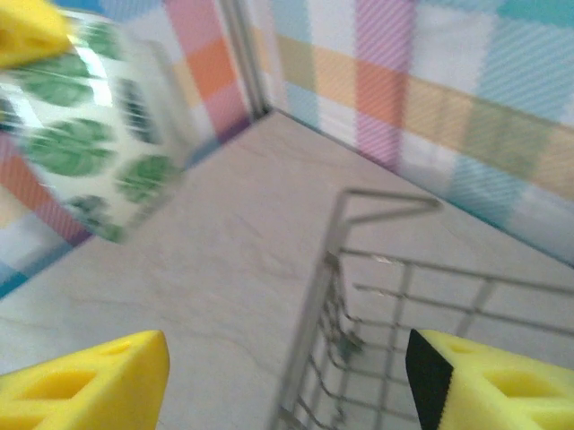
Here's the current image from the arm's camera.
measured depth of the bowl near (90, 134): 13.4 centimetres
d(the bowl near (90, 134), the spot at (191, 321)): 38.3 centimetres
the spot at (154, 92)/the spot at (340, 127) farther from lens: the spot at (340, 127)
viewer distance to the spot at (17, 278): 60.4 centimetres
